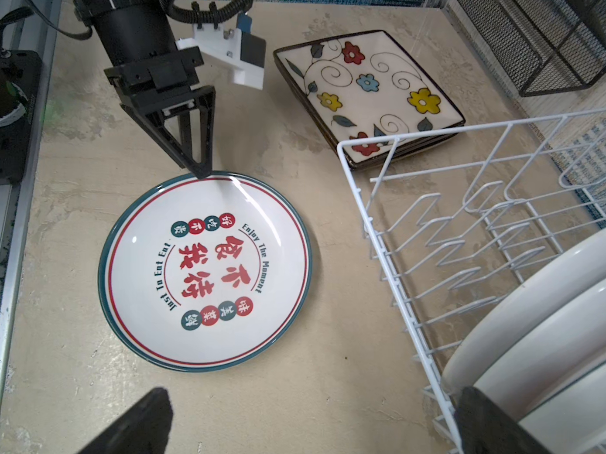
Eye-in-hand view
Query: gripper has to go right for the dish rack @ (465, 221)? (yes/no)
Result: yes
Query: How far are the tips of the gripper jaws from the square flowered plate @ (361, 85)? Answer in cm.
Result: ~43.7 cm
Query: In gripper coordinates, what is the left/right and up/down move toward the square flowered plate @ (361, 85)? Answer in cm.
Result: right by 6.5 cm / up by 8.6 cm
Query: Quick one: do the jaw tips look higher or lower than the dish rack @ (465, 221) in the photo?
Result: lower
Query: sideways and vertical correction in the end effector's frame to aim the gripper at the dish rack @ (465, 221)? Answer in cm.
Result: right by 20.4 cm / down by 6.9 cm
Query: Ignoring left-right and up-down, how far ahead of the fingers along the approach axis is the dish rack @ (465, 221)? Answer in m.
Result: ~0.312 m
